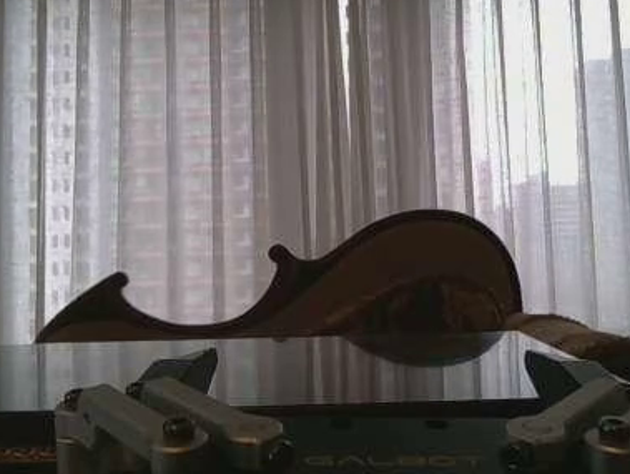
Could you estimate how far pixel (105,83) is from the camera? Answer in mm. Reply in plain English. The distance from the camera to pixel (105,83) is 2845 millimetres.
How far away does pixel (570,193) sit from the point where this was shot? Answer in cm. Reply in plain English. The estimated depth of pixel (570,193) from the camera is 275.8 centimetres.
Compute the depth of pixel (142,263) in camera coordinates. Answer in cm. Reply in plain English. Pixel (142,263) appears at a camera distance of 280.7 centimetres.
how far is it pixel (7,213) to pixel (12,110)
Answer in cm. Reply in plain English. Pixel (12,110) lies at a distance from pixel (7,213) of about 45.4 centimetres.
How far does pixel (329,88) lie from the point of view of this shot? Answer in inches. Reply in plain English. The estimated depth of pixel (329,88) from the camera is 111.0 inches.
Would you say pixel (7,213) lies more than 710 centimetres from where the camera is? no
